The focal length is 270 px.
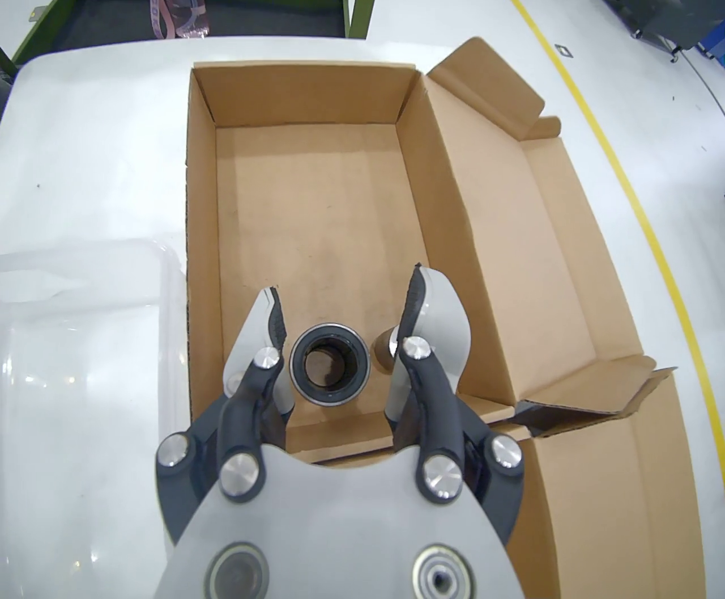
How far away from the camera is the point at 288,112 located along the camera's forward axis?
0.281 m

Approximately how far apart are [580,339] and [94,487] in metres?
0.476

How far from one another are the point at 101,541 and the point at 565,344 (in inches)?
16.96

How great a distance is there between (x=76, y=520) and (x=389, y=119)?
1.548 feet

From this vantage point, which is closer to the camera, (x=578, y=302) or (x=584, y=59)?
(x=578, y=302)

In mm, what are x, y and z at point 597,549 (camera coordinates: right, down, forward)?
(191, 205, 182)

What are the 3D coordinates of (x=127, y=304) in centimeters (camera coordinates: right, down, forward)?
(-19.3, 1.5, 22.5)

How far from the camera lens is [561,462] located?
0.186m

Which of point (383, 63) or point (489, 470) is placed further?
point (383, 63)

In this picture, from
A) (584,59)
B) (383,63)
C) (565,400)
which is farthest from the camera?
(584,59)

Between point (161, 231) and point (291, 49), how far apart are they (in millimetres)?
284

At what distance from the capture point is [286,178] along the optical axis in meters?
0.279

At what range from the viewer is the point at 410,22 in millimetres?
1332

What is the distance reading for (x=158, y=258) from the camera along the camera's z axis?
15.1 cm

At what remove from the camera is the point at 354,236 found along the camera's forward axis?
273 mm

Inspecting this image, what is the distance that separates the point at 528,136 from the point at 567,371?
0.320 meters

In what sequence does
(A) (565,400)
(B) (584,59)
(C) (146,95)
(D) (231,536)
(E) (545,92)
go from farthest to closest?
(B) (584,59)
(E) (545,92)
(C) (146,95)
(A) (565,400)
(D) (231,536)

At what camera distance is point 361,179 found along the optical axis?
29.1 centimetres

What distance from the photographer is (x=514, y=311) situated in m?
0.213

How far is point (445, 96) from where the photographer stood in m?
0.271

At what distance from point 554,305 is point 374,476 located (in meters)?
0.286

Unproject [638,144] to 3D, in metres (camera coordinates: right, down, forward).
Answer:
(1.671, -0.840, 1.423)

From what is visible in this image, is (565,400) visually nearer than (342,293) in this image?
Yes
